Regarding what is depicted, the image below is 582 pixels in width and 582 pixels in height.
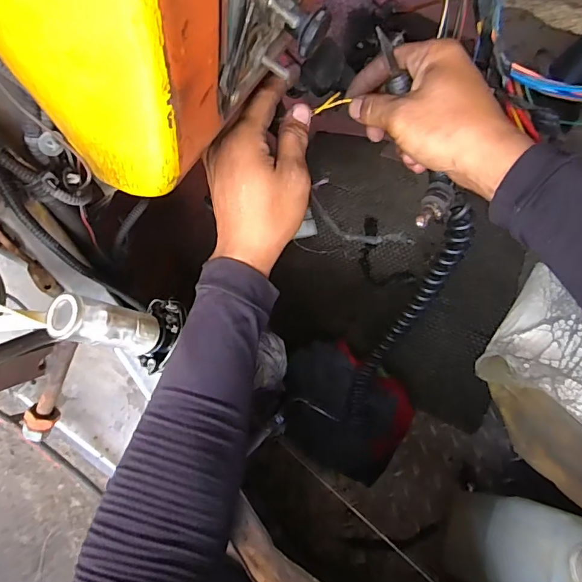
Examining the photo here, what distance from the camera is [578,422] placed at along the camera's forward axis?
0.278 metres

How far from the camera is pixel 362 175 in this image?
0.763 meters

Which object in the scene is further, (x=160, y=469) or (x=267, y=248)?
(x=267, y=248)

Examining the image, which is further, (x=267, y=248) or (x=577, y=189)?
(x=267, y=248)

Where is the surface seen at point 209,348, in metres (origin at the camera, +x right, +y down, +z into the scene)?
(-0.057, 0.039, 0.307)

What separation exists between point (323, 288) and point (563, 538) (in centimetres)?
40.7

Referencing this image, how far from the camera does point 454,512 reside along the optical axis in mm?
537

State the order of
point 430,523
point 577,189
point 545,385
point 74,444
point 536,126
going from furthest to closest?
point 74,444, point 430,523, point 536,126, point 545,385, point 577,189

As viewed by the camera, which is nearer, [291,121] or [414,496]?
[291,121]

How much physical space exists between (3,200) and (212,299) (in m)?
0.149

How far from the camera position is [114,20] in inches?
6.21

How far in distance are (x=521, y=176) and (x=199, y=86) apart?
0.647 ft

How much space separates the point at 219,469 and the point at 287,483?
315 mm

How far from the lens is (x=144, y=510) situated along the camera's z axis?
274mm

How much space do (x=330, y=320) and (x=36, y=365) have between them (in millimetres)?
371

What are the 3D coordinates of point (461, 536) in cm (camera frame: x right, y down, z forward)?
(19.5, 28.3, 52.4)

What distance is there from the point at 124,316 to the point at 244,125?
0.164 meters

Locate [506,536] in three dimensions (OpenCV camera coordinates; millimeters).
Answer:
(181, 206, 384)

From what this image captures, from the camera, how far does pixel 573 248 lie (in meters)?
0.261

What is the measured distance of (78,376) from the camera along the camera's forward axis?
0.693 m

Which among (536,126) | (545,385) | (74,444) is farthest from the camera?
(74,444)

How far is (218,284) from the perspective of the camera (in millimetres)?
318

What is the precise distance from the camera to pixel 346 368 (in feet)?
1.963
